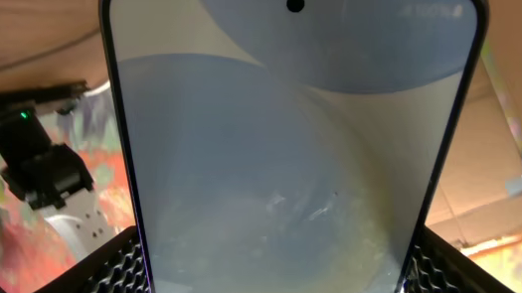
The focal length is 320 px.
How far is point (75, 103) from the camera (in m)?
0.60
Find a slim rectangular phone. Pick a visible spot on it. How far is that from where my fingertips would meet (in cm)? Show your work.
Where the fingertips would meet: pixel (264, 244), depth ≈ 9.5 cm
Slim rectangular phone: pixel (291, 73), depth ≈ 6.6 cm
Forward = object depth - fingertip depth = 6.6 - 9.5 = -2.9 cm
Right of the fingertips ≈ 0.6 cm
Down from the fingertips ≈ -4.5 cm
Total distance = √(forward² + right² + down²) = √((-2.9)² + 0.6² + (-4.5)²) = 5.4 cm
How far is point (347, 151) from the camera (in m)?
0.07
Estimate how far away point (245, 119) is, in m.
0.07
